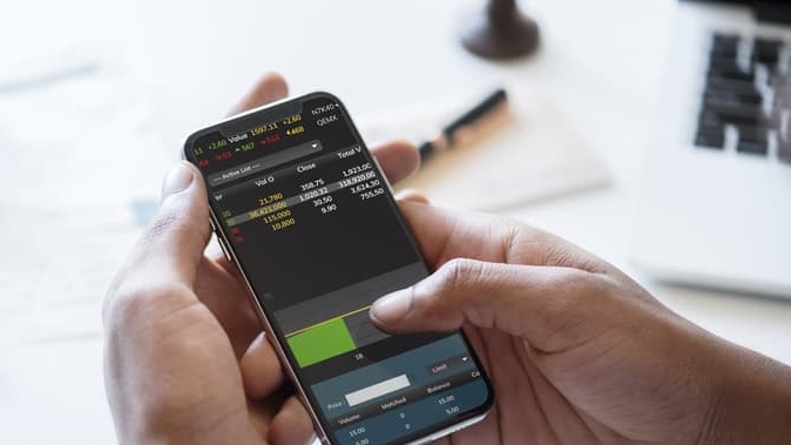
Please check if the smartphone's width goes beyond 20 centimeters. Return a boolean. false
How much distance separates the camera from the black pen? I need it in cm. approximately 84.0 centimeters
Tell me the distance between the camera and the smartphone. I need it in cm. approximately 67.7 centimeters
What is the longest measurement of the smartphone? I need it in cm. approximately 15.1 centimeters
